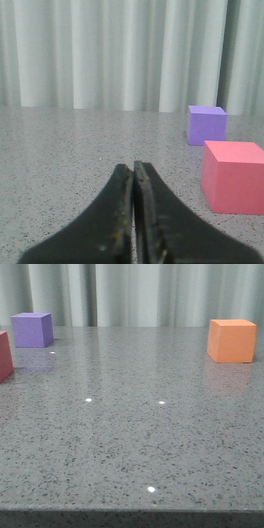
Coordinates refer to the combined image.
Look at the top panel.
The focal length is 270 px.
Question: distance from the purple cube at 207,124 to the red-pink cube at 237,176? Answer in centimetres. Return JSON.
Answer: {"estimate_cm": 19.9}

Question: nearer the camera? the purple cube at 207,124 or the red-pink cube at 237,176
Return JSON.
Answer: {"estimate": "red-pink cube"}

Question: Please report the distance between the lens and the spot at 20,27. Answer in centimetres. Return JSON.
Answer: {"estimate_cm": 66.4}

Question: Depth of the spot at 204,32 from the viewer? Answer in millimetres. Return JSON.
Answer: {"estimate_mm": 660}

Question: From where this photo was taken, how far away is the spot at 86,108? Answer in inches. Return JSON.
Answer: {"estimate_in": 28.9}

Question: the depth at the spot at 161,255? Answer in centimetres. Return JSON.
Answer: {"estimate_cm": 6.4}

